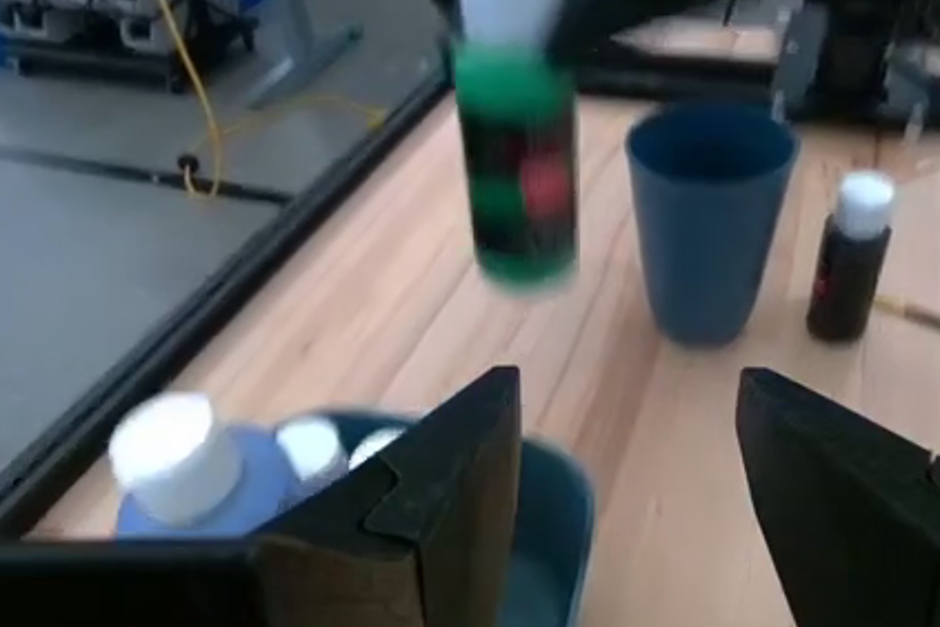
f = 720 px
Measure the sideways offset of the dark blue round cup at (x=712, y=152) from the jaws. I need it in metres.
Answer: Right by 0.068 metres.
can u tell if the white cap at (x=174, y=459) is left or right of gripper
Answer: Left.
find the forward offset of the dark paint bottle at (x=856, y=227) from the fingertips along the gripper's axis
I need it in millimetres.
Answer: 256 millimetres.
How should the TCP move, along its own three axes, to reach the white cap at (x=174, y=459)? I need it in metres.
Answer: Left by 0.111 metres, down by 0.050 metres and forward by 0.060 metres.
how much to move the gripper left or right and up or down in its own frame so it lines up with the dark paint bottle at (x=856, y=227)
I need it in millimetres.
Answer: Right by 135 millimetres and down by 44 millimetres.
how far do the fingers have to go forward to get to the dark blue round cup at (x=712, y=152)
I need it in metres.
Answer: 0.301 metres.
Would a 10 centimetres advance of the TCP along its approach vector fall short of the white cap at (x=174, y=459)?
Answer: No.
